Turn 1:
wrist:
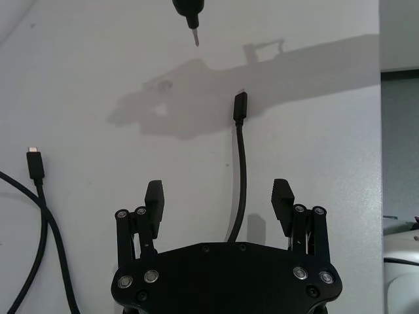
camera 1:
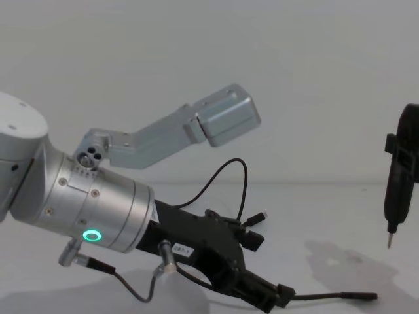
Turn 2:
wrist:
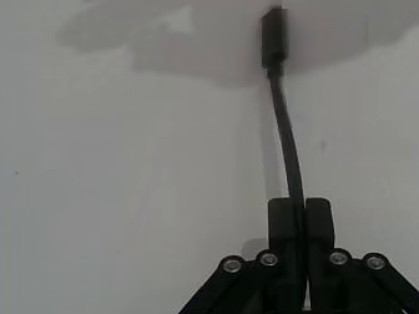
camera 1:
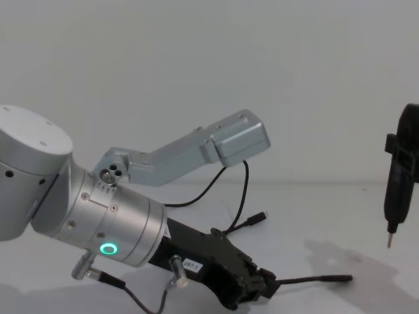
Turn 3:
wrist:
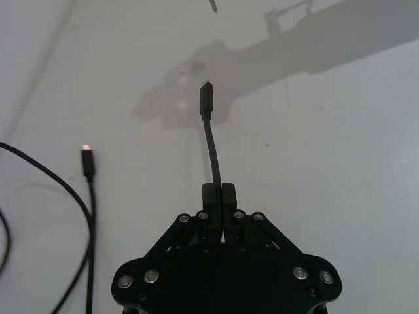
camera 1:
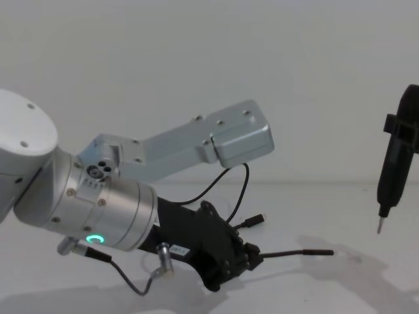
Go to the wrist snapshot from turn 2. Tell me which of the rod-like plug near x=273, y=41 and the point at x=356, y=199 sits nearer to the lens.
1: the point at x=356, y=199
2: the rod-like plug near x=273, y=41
1: the point at x=356, y=199

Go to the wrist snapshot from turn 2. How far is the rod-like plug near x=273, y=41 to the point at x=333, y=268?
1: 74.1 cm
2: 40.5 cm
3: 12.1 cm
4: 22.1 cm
3: 12.1 cm

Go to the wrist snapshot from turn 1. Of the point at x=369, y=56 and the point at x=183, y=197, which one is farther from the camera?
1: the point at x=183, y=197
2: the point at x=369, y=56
2: the point at x=369, y=56

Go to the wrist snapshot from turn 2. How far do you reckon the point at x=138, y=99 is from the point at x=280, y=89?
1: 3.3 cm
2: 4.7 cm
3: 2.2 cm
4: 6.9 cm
4: 6.9 cm

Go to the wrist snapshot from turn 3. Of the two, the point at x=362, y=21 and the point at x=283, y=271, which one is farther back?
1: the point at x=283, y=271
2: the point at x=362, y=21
2: the point at x=362, y=21

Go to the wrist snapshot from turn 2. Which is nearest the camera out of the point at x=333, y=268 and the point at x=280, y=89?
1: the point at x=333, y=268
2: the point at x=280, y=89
1: the point at x=333, y=268

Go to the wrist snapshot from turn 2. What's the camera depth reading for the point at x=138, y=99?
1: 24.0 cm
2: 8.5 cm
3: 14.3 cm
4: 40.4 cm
1: 24.0 cm

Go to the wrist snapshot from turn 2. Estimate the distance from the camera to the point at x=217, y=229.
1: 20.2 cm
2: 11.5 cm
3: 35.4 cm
1: 20.2 cm

